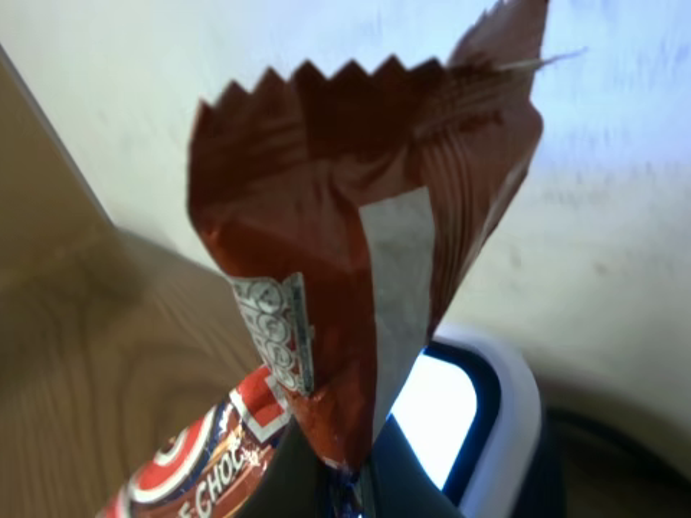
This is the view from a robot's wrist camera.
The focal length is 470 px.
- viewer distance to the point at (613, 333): 14.9 centimetres
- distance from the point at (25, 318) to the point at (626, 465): 59.1 centimetres
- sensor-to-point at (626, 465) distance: 17.4 centimetres
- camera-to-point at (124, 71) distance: 33.4 centimetres
